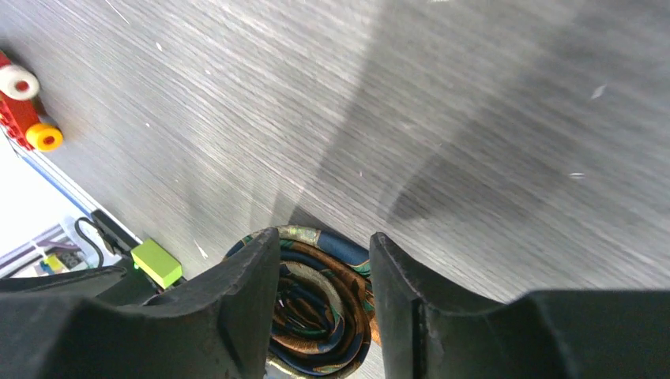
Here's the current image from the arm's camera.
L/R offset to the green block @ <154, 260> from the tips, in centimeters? 18.7 centimeters to the left.
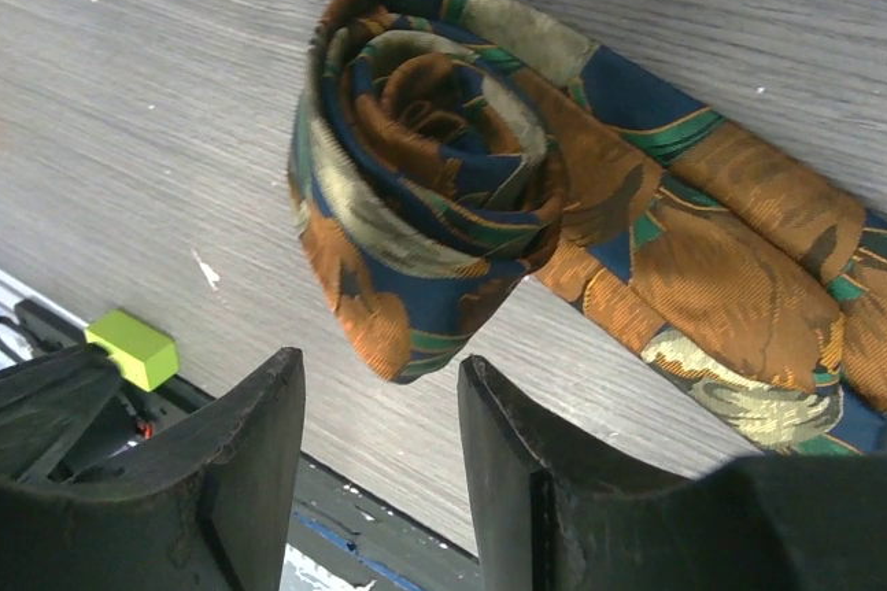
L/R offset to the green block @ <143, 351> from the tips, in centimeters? 14.0 centimeters to the left.
